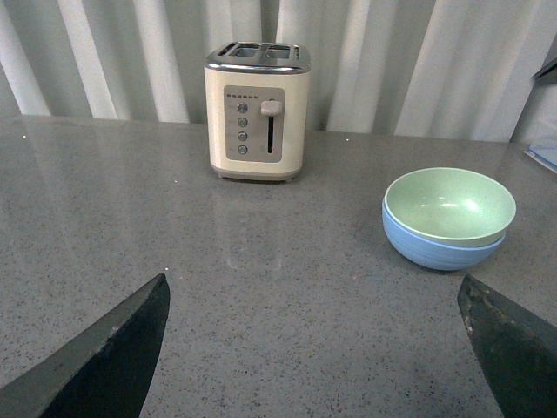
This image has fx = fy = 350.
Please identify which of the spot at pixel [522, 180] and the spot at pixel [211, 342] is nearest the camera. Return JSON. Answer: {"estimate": "spot at pixel [211, 342]"}
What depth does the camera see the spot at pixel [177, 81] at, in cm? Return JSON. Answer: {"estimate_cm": 76.8}
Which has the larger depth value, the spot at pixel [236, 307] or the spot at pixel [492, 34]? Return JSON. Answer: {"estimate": "spot at pixel [492, 34]"}
